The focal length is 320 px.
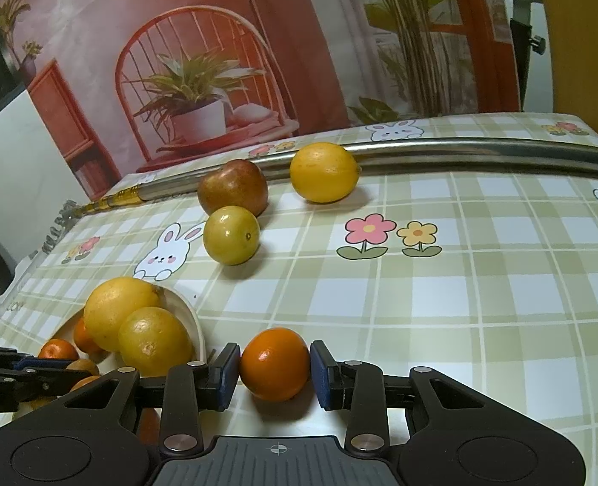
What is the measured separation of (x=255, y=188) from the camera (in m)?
0.289

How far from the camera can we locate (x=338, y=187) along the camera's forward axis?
27.0 cm

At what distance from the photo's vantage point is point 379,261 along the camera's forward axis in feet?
0.720

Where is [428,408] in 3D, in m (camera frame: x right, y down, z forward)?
(0.032, 0.038, 0.064)

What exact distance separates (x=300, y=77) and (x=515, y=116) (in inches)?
16.52

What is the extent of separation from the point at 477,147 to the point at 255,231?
222 mm

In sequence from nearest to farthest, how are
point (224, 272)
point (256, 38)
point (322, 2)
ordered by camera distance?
1. point (224, 272)
2. point (322, 2)
3. point (256, 38)

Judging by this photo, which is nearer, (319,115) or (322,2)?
(322,2)

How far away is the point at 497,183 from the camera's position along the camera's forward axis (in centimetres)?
24.7

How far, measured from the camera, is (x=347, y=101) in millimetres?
618

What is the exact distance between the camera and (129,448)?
44 millimetres

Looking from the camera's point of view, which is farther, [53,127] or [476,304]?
[53,127]

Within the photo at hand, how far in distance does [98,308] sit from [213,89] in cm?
59.8

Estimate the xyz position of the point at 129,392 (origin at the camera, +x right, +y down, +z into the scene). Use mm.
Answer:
(-44, 39, 69)

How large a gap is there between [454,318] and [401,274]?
0.163 ft

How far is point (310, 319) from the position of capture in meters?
0.198

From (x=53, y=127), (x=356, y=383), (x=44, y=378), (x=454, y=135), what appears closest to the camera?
(x=356, y=383)

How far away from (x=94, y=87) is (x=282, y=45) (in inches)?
19.69

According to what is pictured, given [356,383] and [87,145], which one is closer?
[356,383]

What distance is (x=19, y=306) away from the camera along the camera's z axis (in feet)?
1.174

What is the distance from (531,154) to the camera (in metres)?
0.238

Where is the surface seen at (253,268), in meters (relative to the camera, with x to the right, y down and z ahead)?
(-0.036, 0.020, 0.254)

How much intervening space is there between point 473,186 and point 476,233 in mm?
65
